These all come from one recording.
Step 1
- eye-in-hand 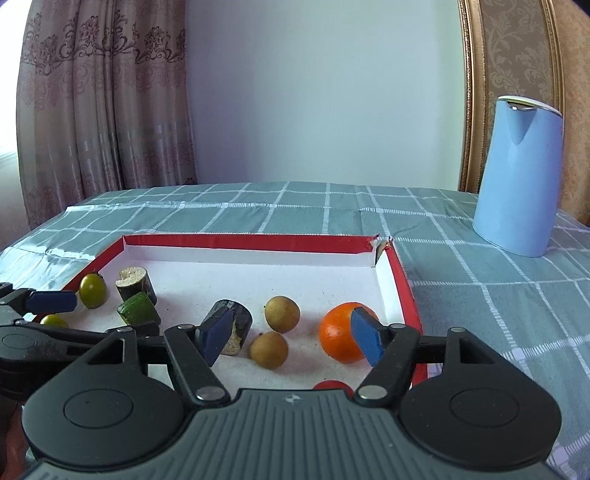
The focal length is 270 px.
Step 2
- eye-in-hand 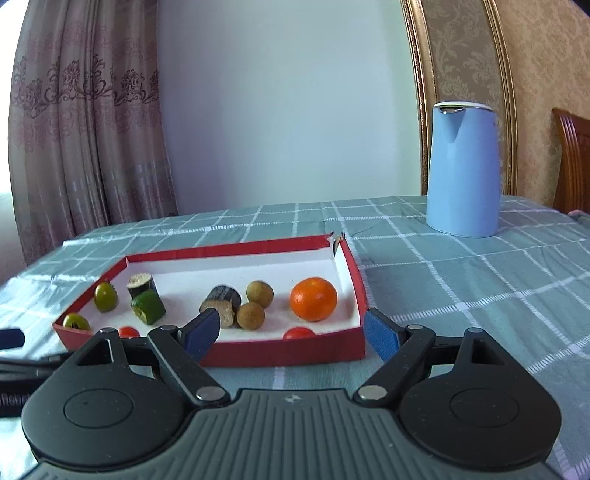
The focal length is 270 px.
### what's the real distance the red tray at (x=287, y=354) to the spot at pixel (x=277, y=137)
109.4 cm

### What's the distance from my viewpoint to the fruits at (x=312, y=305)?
24.6 cm

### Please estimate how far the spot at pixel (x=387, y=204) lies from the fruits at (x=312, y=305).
46.4 cm

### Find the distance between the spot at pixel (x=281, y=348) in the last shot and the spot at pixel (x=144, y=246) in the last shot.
43.7 cm

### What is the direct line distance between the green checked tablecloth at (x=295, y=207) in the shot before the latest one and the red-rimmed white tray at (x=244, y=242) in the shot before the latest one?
19.2 cm

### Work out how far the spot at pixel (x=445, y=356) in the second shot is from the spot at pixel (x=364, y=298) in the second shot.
14.4 cm

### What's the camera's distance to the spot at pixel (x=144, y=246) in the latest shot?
50.7 cm

